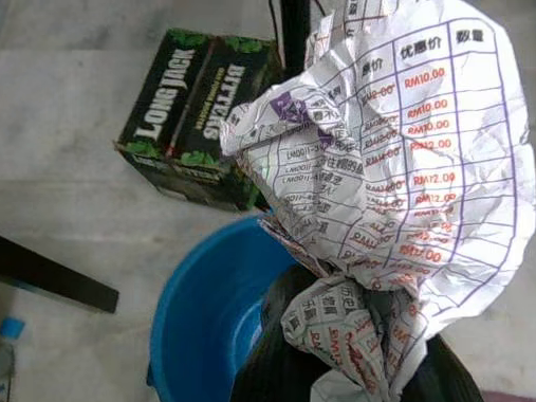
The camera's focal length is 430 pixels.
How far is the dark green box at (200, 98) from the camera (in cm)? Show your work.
Actual size ≈ 25.2 cm
Edges: (181, 197), (212, 36)
Size in pixels = √((212 - 181)² + (197 - 36)²) = 164 px
Depth = focal length × actual size / size in pixels = 430 × 25.2 / 164 = 66.1 cm
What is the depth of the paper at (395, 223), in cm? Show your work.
Actual size ≈ 4.3 cm
Edges: (296, 256), (534, 177)
Size in pixels = √((534 - 296)² + (256 - 177)²) = 251 px
Depth = focal length × actual size / size in pixels = 430 × 4.3 / 251 = 7.4 cm
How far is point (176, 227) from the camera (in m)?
0.727
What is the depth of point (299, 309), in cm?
6.5
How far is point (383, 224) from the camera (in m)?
0.067
